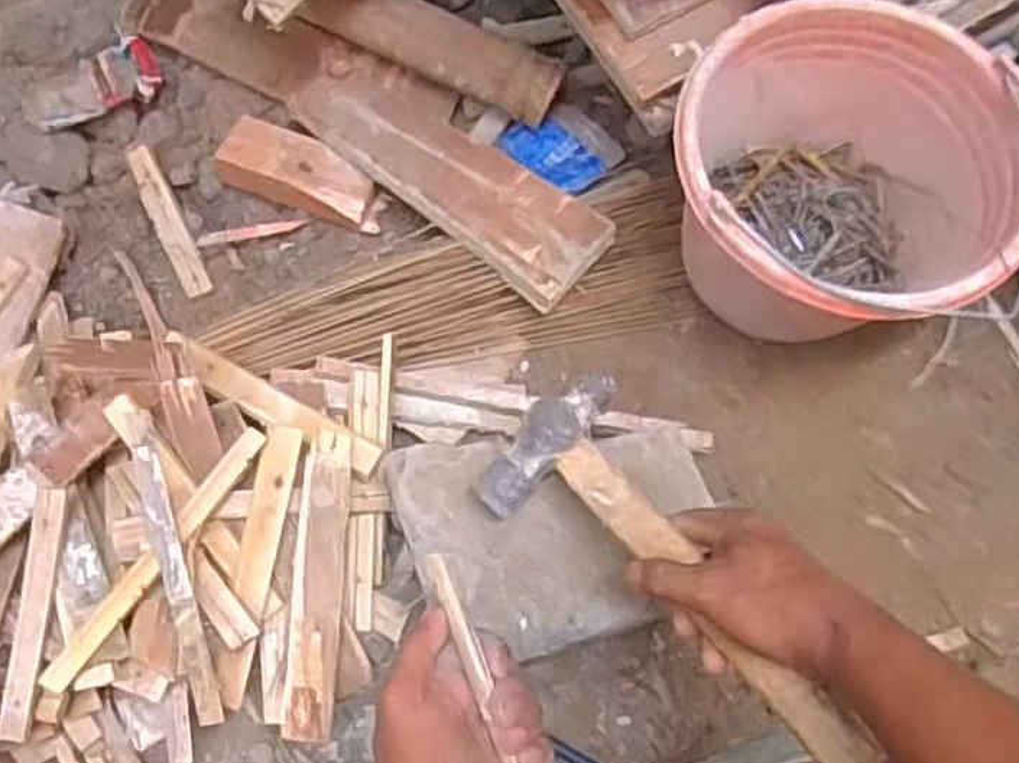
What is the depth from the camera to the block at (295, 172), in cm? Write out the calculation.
Opposite edges: (219, 145), (374, 200)
Real span parallel to the image plane ~ 14.7 cm
Span in pixels = sqrt((374 - 219)**2 + (200 - 145)**2) = 164 px
Focal length ~ 950 px
Distance from the camera = focal length * real span / span in pixels = 950 * 14.7 / 164 = 85.2 cm
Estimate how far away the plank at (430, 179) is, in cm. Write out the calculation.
Opposite edges: (320, 69), (583, 275)
Real span parallel to the image plane ~ 28.8 cm
Span in pixels = sqrt((583 - 320)**2 + (275 - 69)**2) = 334 px
Distance from the camera = focal length * real span / span in pixels = 950 * 28.8 / 334 = 81.9 cm
